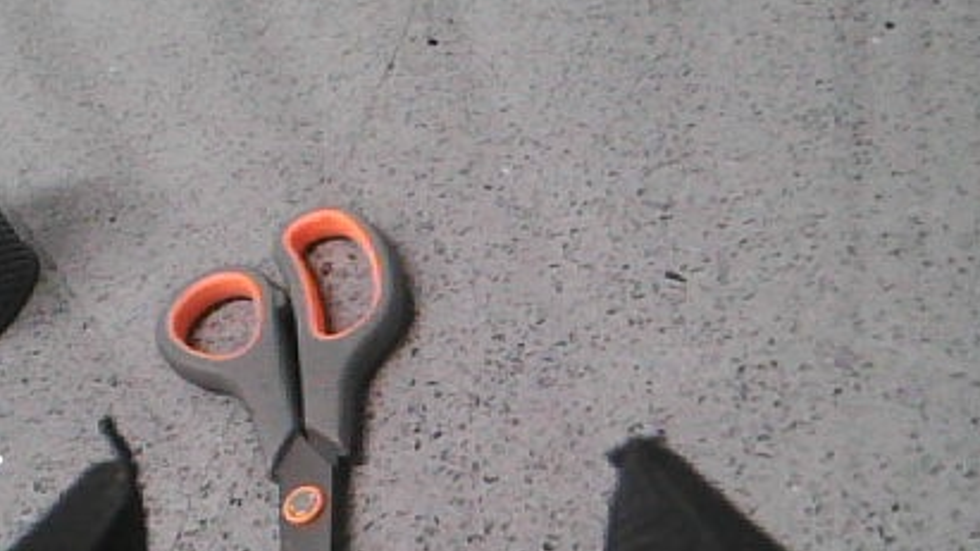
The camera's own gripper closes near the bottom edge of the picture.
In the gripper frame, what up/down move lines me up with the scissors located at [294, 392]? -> down 0.089 metres
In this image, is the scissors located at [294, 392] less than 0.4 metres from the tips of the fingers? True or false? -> true
